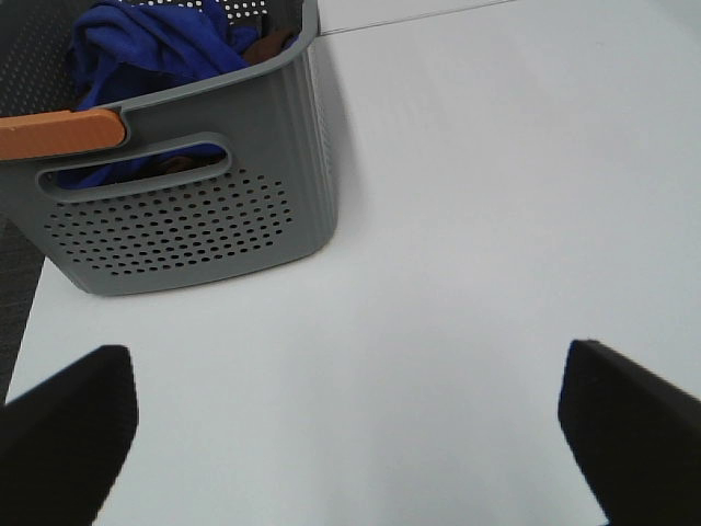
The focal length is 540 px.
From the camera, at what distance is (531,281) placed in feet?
1.401

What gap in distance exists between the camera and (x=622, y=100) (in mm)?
554

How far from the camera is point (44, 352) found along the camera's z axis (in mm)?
436

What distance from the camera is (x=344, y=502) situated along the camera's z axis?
33.9 cm

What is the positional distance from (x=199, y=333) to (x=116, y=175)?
0.139m

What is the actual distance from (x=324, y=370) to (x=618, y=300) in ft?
0.739

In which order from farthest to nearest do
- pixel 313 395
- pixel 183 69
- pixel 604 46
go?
1. pixel 604 46
2. pixel 183 69
3. pixel 313 395

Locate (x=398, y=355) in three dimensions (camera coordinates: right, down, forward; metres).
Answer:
(0.037, 0.086, 0.398)

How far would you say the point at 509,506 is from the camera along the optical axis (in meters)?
0.327

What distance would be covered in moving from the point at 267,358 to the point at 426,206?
0.644ft

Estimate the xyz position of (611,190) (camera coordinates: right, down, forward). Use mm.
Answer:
(231, -43, 479)

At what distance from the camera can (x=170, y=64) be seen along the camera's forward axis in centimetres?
53.1

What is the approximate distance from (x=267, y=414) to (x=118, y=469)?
27.8 cm

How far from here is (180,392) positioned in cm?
40.0

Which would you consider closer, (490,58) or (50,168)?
(50,168)

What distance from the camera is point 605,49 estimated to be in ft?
2.010

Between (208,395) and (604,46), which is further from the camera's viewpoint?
(604,46)

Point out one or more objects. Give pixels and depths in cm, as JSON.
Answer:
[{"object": "grey perforated basket", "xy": [187, 226], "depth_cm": 39.7}, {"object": "royal-blue towel", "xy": [149, 44], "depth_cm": 51.7}, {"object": "orange handle", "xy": [61, 132], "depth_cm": 30.6}]
